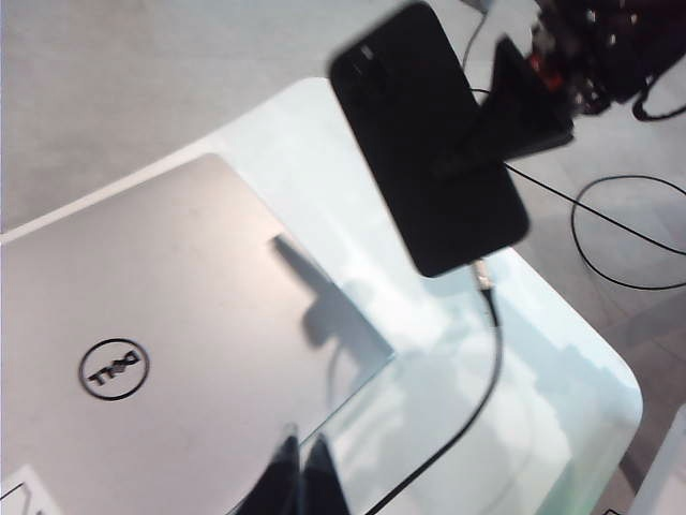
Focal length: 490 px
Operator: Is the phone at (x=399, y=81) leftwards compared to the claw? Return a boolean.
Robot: False
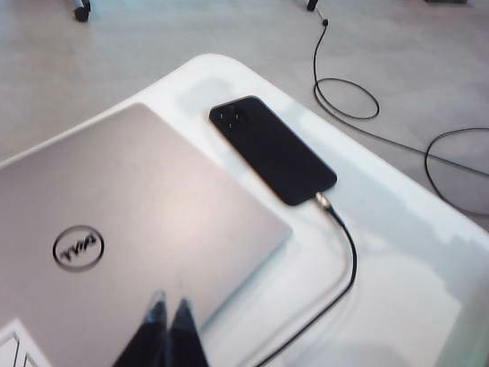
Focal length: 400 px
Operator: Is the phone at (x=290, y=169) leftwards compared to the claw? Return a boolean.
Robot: False
